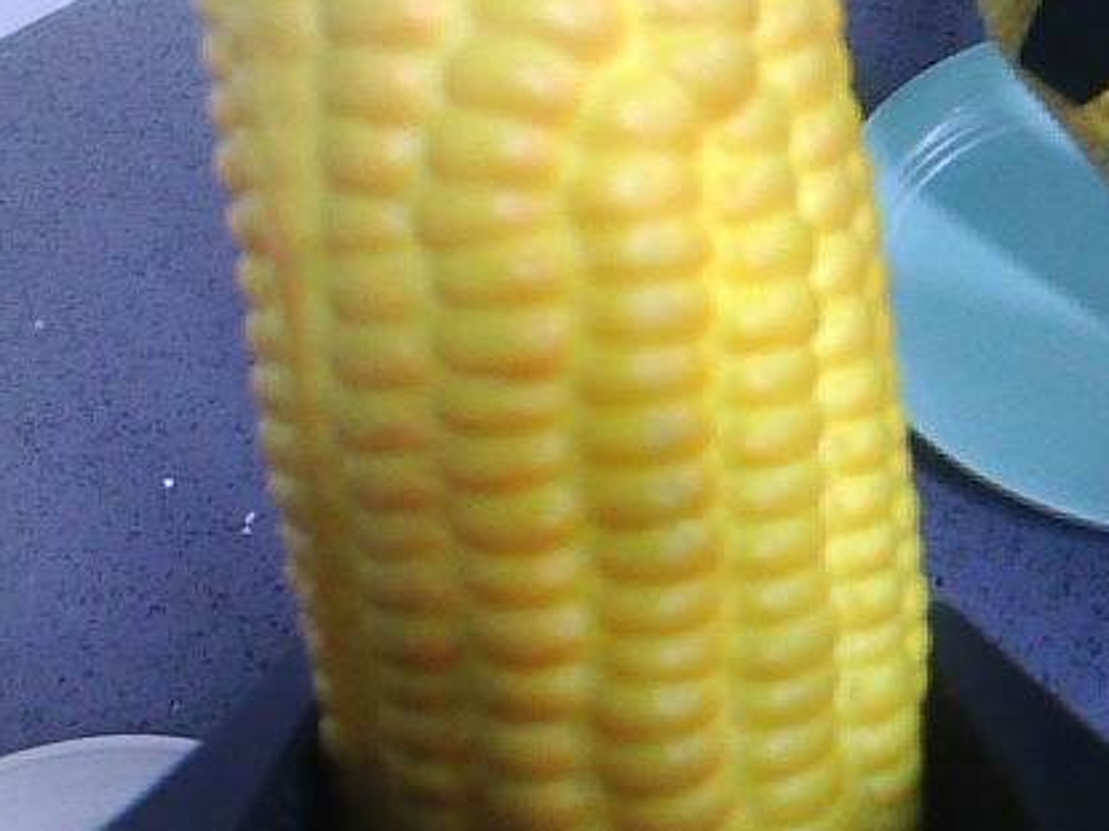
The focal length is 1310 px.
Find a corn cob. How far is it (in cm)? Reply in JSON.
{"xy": [543, 169], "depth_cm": 8.2}
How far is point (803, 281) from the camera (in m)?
0.090
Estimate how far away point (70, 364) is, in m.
0.435
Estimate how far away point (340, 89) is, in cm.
8.5
